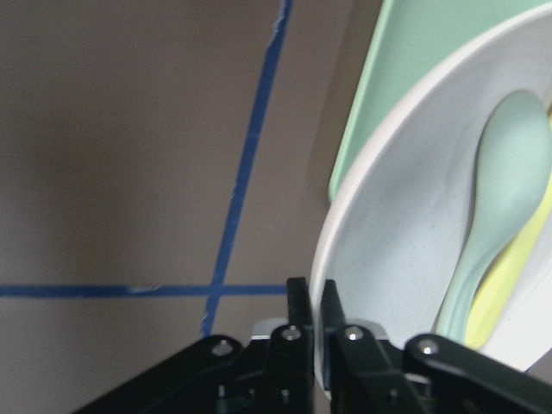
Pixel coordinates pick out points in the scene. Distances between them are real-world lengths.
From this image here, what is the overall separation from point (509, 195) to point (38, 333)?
0.298 m

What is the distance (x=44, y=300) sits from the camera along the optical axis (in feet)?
0.873

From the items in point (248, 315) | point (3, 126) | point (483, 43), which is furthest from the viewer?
point (248, 315)

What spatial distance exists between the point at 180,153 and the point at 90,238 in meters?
0.080

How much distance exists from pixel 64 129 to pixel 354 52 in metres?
0.191

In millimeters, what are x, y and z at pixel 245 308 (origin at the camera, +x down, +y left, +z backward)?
(84, 31, -331)

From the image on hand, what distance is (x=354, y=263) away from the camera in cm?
17.2

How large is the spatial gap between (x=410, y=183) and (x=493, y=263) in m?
0.081

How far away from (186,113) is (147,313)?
15.1cm

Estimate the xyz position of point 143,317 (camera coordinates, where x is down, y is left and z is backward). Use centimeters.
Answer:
(8.3, 10.3, -29.9)

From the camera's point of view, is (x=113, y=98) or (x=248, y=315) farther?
(x=248, y=315)

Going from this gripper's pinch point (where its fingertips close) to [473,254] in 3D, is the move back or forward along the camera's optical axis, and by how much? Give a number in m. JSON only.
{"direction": "forward", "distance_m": 0.040}

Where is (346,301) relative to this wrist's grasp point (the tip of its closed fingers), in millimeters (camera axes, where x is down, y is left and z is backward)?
(4, -16, -19)

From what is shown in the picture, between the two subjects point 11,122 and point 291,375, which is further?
point 11,122

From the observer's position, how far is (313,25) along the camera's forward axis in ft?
0.849

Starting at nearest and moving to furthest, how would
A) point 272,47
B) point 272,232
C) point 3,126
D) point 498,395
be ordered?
point 498,395
point 3,126
point 272,47
point 272,232

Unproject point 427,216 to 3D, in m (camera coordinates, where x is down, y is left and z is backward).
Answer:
(0.005, -0.065, -0.183)

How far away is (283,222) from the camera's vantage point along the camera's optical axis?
311mm

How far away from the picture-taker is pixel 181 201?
274mm

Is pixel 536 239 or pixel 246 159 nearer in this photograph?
pixel 536 239

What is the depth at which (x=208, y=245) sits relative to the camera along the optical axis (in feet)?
0.969

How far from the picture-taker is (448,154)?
0.558 feet

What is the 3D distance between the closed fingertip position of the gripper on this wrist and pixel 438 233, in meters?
0.074

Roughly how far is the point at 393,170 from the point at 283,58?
0.451 ft

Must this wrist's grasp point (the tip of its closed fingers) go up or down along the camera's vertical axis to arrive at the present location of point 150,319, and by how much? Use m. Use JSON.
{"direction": "down", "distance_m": 0.047}

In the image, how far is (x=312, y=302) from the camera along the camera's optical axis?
14.1cm

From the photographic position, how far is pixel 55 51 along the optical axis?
0.214 m
